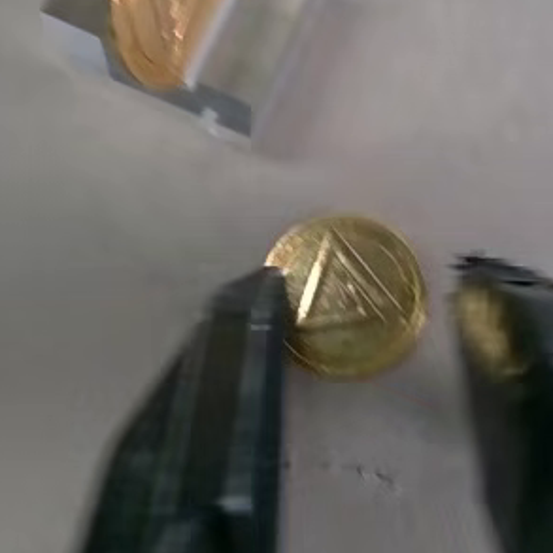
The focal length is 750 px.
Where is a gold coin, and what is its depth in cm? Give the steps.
Position in the image: (355, 284)
Opposite edges: (331, 218), (370, 372)
Apparent size = √((370 - 331)² + (372 - 218)²) = 159 px
True size ≈ 2.1 cm
Depth = focal length · true size / apparent size = 750 · 2.1 / 159 = 9.9 cm
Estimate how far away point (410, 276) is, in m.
0.100
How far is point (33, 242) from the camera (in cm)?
10.5
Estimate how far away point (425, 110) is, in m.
0.114
